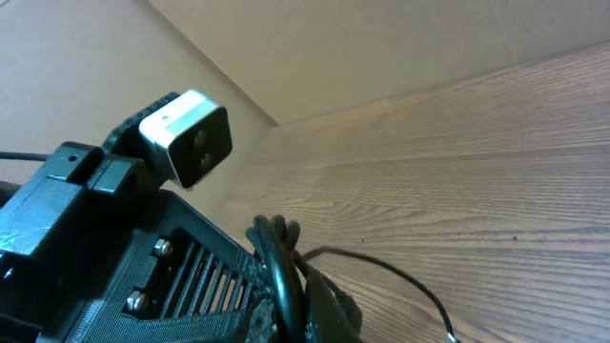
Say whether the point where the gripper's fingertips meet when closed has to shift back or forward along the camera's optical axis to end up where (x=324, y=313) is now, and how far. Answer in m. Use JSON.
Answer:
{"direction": "back", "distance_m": 0.030}

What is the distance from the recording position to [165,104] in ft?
0.548

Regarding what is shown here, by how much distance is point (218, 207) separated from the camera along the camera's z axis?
953 mm

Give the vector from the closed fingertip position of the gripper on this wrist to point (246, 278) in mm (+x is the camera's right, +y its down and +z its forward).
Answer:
(-23, 11, 35)

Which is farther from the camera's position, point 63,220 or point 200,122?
point 200,122

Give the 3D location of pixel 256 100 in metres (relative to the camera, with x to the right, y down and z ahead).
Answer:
(-0.140, -0.212, 0.949)

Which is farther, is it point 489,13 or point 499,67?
point 499,67

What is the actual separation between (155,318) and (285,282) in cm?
6.8

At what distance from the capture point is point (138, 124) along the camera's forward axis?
15.7 centimetres

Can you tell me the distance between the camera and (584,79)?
0.374 metres

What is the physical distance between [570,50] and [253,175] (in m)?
0.735

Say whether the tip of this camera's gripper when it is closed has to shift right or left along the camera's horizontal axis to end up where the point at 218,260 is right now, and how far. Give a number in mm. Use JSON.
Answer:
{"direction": "left", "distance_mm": 36}

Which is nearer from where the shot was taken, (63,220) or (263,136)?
(63,220)

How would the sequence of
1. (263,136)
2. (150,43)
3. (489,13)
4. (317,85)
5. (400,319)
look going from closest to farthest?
(400,319) → (489,13) → (317,85) → (150,43) → (263,136)

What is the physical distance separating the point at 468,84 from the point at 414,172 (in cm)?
18.0

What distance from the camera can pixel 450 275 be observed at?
35.3cm

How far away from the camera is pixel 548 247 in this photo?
0.303m

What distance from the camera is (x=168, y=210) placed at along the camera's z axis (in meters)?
0.131

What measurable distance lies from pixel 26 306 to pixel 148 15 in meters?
0.943

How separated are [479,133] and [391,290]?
0.823 ft

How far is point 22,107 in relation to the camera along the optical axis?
699mm

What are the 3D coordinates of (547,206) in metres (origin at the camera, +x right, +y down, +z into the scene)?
(0.259, 0.039, 0.324)

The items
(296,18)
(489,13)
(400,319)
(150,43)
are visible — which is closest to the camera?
(400,319)

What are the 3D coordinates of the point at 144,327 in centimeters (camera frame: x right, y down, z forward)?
(-5.4, 5.4, 10.6)

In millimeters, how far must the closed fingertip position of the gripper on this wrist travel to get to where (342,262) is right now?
405

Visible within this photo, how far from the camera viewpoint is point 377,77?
2.046 feet

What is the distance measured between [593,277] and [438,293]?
137mm
